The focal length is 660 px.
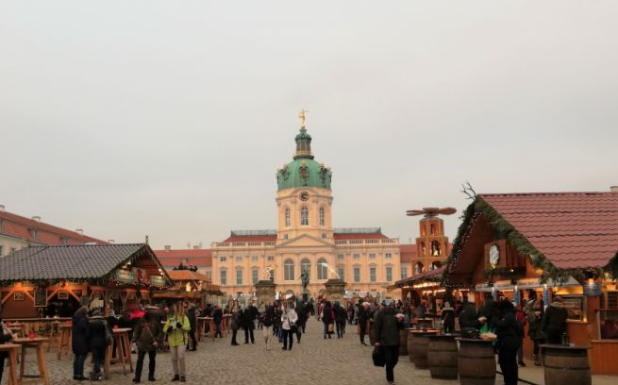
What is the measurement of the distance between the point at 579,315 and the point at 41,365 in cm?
1018

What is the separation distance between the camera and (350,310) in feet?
129

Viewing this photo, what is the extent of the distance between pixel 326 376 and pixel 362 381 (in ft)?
3.85

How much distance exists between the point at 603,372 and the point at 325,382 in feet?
17.3

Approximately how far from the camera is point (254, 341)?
25.0 m

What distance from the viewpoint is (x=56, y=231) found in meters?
66.5

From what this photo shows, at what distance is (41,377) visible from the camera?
33.7 ft

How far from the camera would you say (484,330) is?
1279 centimetres

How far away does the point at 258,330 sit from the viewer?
34.9 m

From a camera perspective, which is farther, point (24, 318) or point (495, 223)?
point (24, 318)

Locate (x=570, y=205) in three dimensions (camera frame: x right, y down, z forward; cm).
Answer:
(607, 30, 1557)

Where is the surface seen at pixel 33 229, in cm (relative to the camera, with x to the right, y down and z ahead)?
(-2547, 345, 6084)

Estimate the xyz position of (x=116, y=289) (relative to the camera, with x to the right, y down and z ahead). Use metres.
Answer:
(-7.32, 3.68, 25.06)

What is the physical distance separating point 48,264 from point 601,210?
685 inches

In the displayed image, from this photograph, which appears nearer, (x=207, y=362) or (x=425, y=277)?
(x=207, y=362)

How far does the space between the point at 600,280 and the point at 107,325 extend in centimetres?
956

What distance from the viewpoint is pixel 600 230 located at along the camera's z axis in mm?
13813

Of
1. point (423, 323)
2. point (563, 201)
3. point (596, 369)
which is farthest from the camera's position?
point (423, 323)

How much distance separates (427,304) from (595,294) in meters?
18.4

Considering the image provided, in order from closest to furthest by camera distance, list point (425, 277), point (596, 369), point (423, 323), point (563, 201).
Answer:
point (596, 369) → point (563, 201) → point (423, 323) → point (425, 277)

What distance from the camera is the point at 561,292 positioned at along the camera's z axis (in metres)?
14.1

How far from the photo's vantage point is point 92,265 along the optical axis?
72.6 ft

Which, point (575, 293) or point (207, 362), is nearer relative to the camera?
point (575, 293)
